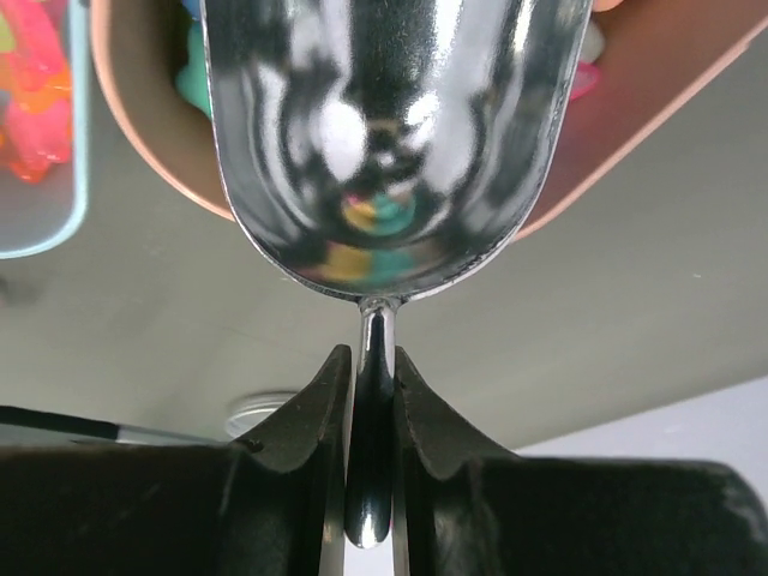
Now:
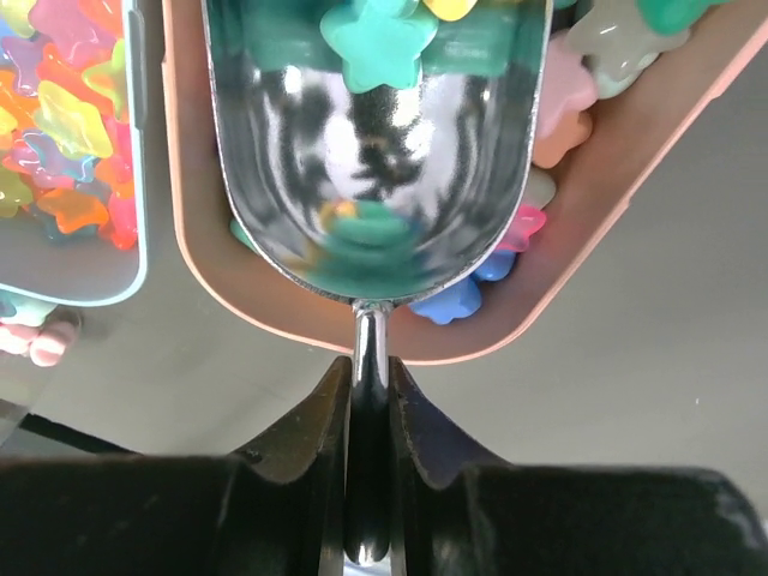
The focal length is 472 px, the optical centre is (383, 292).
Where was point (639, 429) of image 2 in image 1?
[635, 322]
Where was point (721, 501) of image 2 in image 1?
on the gripper
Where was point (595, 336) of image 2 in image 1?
[600, 226]
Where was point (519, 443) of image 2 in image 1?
[514, 355]
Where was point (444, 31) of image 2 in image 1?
out of view
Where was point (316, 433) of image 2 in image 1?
on the gripper
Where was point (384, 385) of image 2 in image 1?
moved
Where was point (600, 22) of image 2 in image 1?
out of view
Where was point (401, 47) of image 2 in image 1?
out of view
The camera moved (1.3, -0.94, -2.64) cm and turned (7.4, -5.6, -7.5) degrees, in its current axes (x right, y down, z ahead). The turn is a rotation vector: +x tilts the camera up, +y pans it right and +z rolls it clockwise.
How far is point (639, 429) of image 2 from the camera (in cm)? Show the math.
In image 1: (635, 322)
Lens distortion: small
Without the rotation = (635, 322) rotated by (-7.4, 5.6, 7.5) degrees = (693, 427)
Disparity in x = 693 - 639 = 54 px
Pixels from centre = 693 - 383 = 310 px
Depth = (focal length * move right - pixels from centre * move ahead) / disparity = (472 * 1.3 - 310 * (-2.64)) / 54 = (613.6 - (-818.4)) / 54 = 1432 / 54 = 26.5 cm
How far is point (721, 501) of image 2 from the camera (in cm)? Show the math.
In image 1: it moves with the camera, so can't triangulate
Estimated depth: about 3.3 cm
